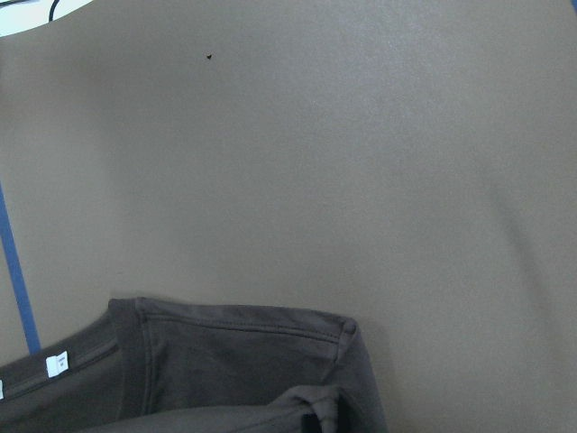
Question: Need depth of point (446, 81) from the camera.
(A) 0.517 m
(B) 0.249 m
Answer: B

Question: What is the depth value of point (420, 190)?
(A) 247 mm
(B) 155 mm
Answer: A

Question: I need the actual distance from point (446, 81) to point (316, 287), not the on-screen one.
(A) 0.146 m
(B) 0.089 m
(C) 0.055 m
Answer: A

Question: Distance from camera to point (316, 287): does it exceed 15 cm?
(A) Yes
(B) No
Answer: A

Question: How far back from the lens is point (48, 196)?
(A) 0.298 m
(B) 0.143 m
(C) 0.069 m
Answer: A

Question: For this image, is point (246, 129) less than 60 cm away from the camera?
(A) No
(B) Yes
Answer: B

